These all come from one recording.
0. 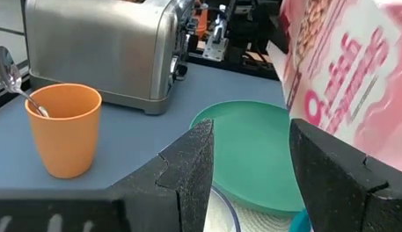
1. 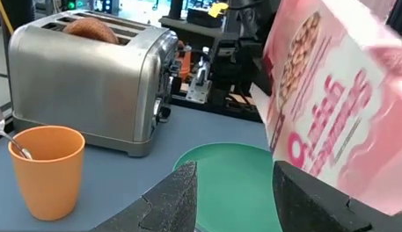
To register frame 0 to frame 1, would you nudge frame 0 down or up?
down
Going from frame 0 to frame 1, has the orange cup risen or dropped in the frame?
dropped
